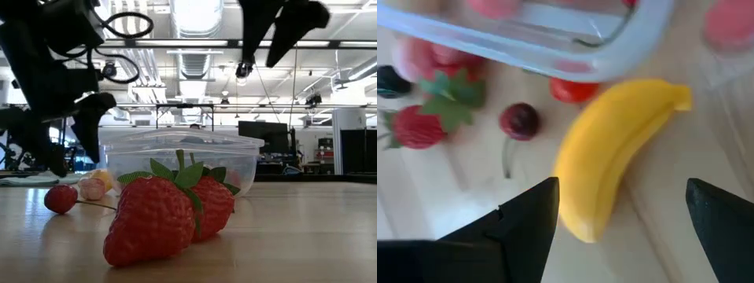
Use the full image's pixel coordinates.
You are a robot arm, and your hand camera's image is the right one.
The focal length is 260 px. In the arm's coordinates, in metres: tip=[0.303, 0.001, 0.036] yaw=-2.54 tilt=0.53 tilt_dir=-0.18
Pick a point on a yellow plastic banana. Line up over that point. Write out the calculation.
Yellow plastic banana: at (610, 149)
Where the gripper would land: (642, 178)
Error right in the image ≈ -0.008 m
Error up in the image ≈ 0.016 m
Image right, in the arm's axes = (cos(yaw), sin(yaw)) = (cos(-2.54), sin(-2.54)) = (-0.824, -0.566)
Image up, in the arm's axes = (-sin(yaw), cos(yaw)) = (0.566, -0.824)
Move = error right · image right + error up · image up = -0.008 · (-0.824, -0.566) + 0.016 · (0.566, -0.824) = (0.016, -0.009) m
Goal = tip + move = (0.303, 0.001) + (0.016, -0.009) = (0.319, -0.008) m
Length of the move = √(0.016² + (-0.009)²) = 0.018 m
Lined up to begin with (within 0.02 m)? 0.018 < 0.02, so yes
